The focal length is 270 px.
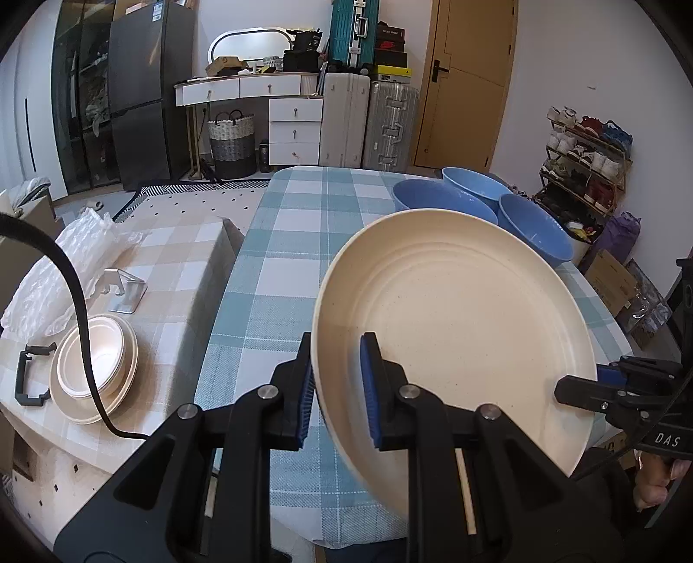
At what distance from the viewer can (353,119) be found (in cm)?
191.2

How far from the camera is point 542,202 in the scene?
1872mm

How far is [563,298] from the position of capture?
6.48 inches

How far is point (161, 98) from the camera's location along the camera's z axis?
4.601ft

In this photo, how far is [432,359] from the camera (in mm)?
152

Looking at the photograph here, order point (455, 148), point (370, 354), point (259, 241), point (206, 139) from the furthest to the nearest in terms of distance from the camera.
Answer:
point (455, 148) > point (206, 139) > point (259, 241) > point (370, 354)

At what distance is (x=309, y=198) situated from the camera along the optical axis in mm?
628

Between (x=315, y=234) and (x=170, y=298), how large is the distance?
1.091ft

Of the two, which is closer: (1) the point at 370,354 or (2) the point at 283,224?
(1) the point at 370,354

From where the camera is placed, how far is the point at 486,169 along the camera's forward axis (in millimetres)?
2900

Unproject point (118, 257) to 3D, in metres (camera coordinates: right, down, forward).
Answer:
(-0.604, -0.034, 0.536)

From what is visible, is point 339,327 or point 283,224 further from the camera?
point 283,224

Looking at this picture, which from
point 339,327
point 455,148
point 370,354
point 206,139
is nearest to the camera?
point 370,354

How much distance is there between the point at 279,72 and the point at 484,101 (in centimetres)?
228.4

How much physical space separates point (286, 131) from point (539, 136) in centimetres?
253.7

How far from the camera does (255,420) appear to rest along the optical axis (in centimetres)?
6.3

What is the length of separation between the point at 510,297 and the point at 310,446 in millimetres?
228

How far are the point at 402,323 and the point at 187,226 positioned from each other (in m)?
0.727

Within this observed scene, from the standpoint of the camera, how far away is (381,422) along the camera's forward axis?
0.220 feet

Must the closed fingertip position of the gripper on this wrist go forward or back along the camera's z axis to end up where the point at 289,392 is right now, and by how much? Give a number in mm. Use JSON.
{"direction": "back", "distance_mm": 51}

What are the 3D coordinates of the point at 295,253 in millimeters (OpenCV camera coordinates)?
(-77, -28, 451)

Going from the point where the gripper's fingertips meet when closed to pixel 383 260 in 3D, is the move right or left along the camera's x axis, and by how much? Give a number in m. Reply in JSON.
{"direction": "right", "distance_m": 0.031}

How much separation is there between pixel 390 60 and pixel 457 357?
2.404m

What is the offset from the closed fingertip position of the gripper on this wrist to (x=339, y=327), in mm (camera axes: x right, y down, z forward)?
(0, -3, 16)

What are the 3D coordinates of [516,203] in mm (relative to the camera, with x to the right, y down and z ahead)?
(405, -152, 495)

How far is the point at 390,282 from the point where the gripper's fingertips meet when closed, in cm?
6.9
